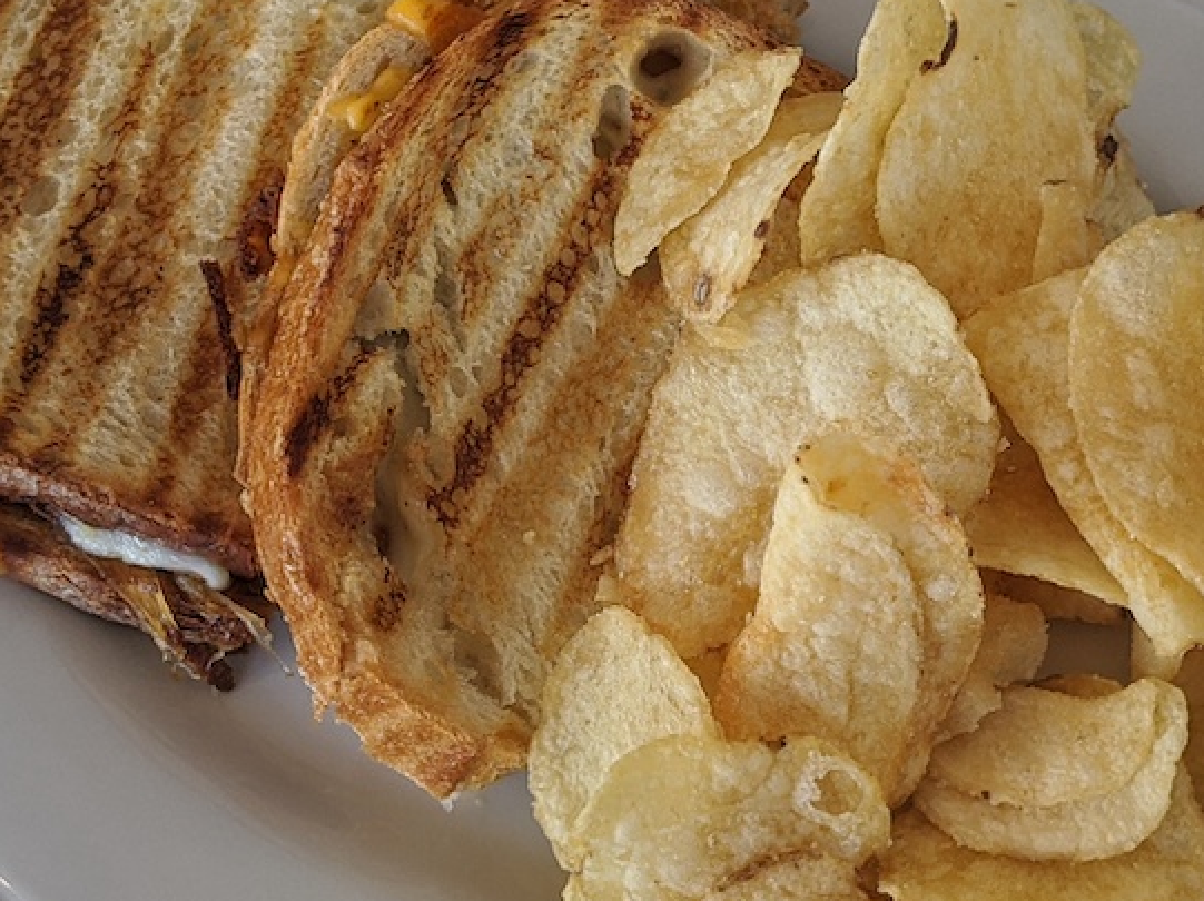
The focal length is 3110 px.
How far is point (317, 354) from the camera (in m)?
0.407
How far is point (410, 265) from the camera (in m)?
0.423
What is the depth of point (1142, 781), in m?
0.381
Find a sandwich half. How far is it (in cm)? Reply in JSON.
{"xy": [150, 196], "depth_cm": 45.0}
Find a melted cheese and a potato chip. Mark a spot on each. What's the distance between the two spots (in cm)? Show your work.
Melted cheese: at (141, 552), depth ≈ 42.7 cm
Potato chip: at (1176, 410), depth ≈ 39.7 cm
Gap in the image plane ≈ 13.9 cm
Depth gap = 42.7 − 39.7 = 3.0 cm
Total distance = √(gap in the image plane² + depth gap²) = √(13.9² + 3.0²) = 14.2 cm
